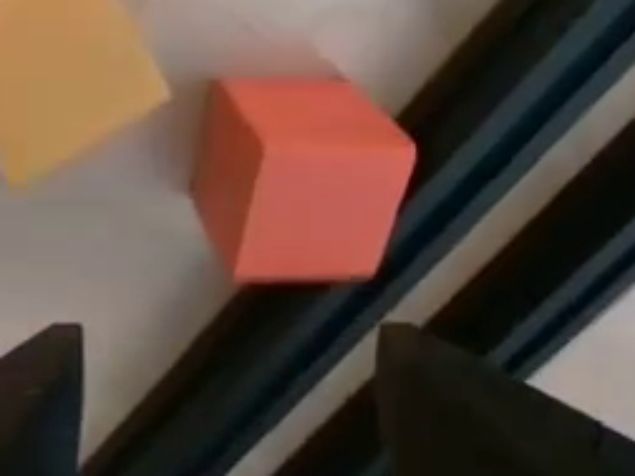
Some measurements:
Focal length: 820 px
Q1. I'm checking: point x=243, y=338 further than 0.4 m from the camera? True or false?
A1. False

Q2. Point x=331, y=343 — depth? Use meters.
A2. The camera is 0.190 m from point x=331, y=343.

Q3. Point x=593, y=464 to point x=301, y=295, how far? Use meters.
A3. roughly 0.117 m

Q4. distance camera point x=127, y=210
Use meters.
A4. Estimated at 0.172 m.

